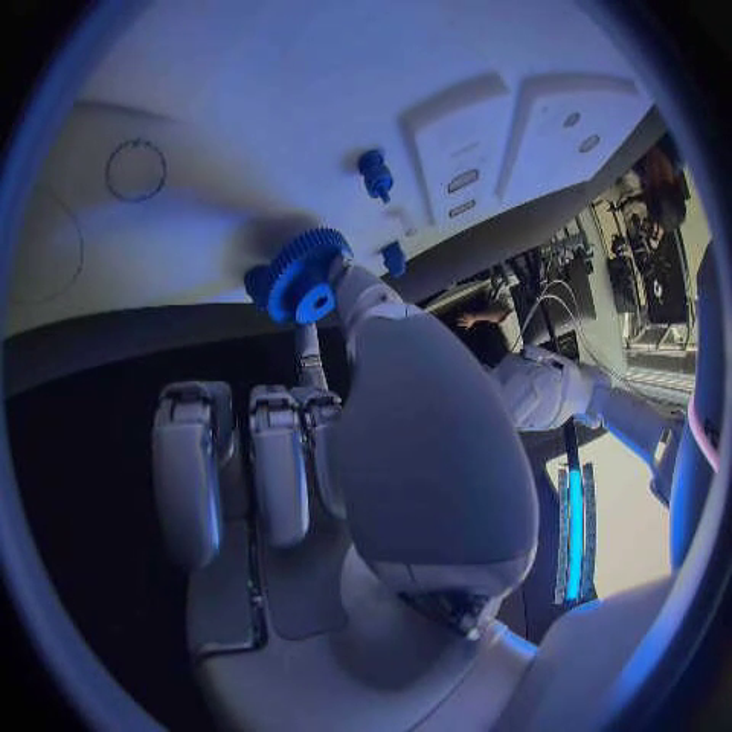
Give me the depth of the spot at (349,217). In inches, please. Roughly is fine.

5in

For the log: distance between the spot at (540,287) and the spot at (343,199) in inches? Roughly is fine.

30in

What's the depth to the spot at (263,192) in inches? Roughly is fine.

3in

What's the range from the camera to the spot at (421,173) in inches? Roughly is fine.

4in

Report the depth difference of the spot at (540,287) with respect to the spot at (240,243). In inches, please. Roughly is fine.

17in

Tell me how far into the scene the spot at (343,199) sits, measured from the camera. In inches, please. Roughly is fine.

4in

For this image, is the spot at (333,226) less than 2in away from the camera?

no

Give an estimate of the distance between the spot at (421,173) and the spot at (240,243). In inches, please. Roughly is fine.

4in

